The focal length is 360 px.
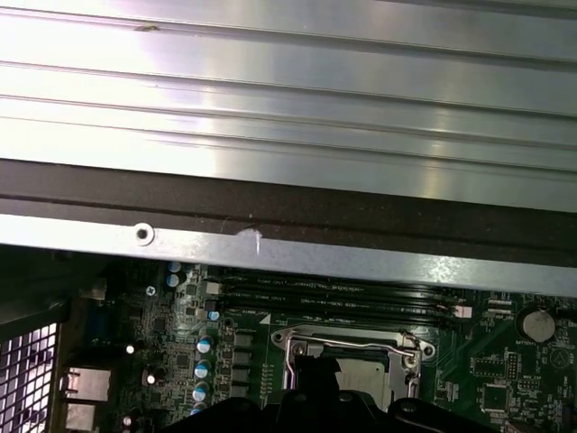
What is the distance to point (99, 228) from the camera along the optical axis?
0.08m

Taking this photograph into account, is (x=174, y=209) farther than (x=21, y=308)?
No

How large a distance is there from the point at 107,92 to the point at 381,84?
0.634 feet

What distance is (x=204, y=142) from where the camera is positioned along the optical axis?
25.1 centimetres

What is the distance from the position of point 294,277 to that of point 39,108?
21.7cm

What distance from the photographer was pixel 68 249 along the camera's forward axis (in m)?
0.08

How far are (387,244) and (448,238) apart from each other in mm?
13

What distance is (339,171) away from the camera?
9.81 inches

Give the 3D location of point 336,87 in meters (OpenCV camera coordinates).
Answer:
(0.035, -0.094, 0.249)

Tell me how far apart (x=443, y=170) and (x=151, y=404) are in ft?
0.80

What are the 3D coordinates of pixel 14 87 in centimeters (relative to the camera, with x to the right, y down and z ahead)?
(-19.4, -9.5, 25.2)

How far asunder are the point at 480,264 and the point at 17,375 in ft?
0.64

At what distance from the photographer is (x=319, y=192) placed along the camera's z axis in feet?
0.25

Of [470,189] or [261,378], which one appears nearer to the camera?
[261,378]

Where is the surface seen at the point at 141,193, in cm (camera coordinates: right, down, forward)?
(-3.1, -0.6, 7.6)

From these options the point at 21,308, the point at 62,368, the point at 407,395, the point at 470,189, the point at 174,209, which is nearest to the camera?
the point at 174,209

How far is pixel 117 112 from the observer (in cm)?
25.1

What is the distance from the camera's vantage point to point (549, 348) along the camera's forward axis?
22.4 cm

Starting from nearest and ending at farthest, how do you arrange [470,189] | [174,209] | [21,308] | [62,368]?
[174,209] → [21,308] → [62,368] → [470,189]

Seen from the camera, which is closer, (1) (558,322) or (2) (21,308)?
(2) (21,308)

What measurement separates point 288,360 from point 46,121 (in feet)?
0.77

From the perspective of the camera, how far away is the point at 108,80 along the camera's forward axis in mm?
251

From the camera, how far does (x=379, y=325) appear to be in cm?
22.2
